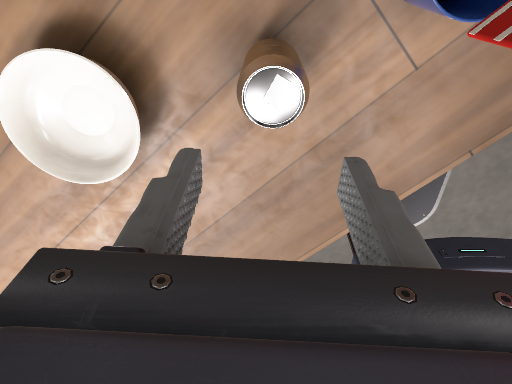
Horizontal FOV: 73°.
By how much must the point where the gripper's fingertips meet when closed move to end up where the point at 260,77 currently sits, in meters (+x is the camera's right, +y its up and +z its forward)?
(-0.004, 0.081, 0.108)

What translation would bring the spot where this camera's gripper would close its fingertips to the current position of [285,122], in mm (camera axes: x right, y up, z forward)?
(18, 49, 127)

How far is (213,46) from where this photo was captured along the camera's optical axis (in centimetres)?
37.0

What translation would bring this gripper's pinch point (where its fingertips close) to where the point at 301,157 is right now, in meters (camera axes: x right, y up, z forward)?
(0.051, 0.034, 0.272)

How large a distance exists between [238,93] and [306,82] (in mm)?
57

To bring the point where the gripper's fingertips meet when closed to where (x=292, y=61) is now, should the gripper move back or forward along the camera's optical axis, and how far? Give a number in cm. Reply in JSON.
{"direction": "forward", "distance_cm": 11.1}

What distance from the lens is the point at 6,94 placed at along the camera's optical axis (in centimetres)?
36.0

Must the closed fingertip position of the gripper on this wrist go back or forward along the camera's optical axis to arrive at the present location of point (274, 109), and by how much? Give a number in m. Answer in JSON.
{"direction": "forward", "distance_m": 0.121}

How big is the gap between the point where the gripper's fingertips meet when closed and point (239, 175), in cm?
29.0

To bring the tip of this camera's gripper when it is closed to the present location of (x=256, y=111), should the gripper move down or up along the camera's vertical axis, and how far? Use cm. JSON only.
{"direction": "up", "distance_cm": 5.7}

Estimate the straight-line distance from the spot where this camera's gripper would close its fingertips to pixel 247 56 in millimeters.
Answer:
203

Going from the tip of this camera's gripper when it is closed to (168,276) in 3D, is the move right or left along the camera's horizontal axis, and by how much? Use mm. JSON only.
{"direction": "left", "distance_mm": 25}

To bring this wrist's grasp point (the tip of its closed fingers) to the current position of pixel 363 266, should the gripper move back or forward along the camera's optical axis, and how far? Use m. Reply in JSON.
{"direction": "back", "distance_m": 0.086}

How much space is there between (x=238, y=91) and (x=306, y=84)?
5.6cm

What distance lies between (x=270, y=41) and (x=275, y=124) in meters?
0.10

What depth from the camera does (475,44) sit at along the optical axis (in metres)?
0.36

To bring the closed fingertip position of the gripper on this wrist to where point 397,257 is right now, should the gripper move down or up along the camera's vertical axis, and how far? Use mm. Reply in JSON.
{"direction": "down", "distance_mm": 29}

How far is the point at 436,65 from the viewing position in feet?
1.23

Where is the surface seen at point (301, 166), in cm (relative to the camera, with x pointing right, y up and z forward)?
(5.9, 3.3, 44.2)

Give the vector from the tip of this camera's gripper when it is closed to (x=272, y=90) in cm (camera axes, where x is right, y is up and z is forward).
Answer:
(0.6, 7.1, 11.2)
